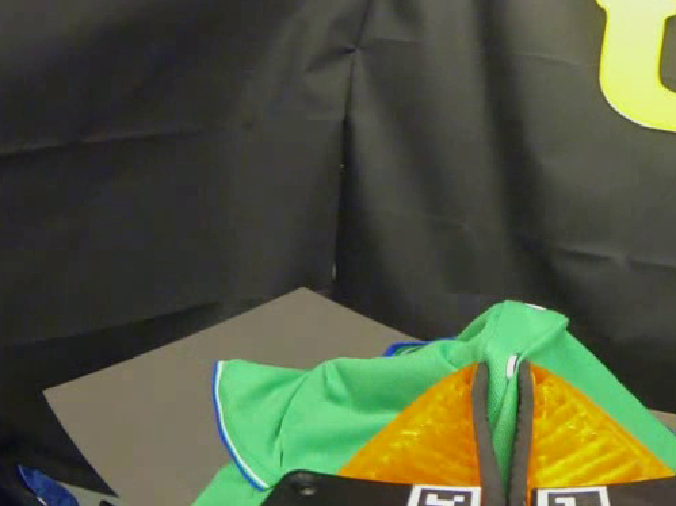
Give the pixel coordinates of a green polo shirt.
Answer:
[313, 426]

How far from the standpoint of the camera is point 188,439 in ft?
0.961

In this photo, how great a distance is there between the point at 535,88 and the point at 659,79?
232 mm

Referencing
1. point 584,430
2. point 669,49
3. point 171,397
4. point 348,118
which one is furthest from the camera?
point 348,118

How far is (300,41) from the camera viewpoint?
2.336 feet

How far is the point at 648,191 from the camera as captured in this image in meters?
0.623

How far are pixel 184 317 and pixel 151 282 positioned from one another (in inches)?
4.23

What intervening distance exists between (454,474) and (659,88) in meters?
0.800

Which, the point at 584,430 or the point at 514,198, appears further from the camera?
the point at 514,198

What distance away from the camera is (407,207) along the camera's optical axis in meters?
0.872

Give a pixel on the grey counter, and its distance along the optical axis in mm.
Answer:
[176, 393], 335 mm

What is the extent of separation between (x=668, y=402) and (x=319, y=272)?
0.810 m

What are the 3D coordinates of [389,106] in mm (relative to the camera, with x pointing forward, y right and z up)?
(809, 87, 320)

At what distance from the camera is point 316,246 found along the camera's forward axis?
0.926 metres

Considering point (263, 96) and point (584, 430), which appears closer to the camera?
point (584, 430)

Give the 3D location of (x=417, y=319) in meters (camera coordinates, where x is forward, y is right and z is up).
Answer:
(0.951, 0.166, -0.168)

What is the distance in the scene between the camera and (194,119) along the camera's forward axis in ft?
2.214

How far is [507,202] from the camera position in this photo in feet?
2.597

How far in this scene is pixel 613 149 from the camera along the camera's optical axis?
0.644 m
